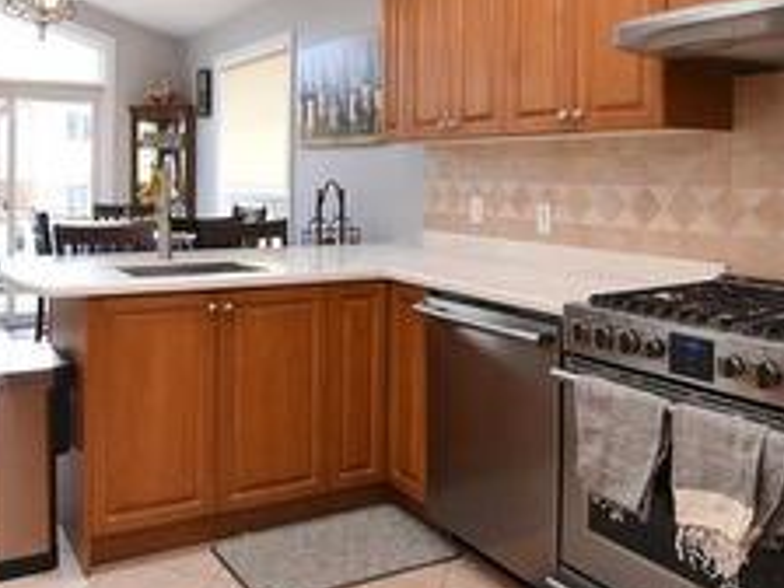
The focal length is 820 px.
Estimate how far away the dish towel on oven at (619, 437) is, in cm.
192.3
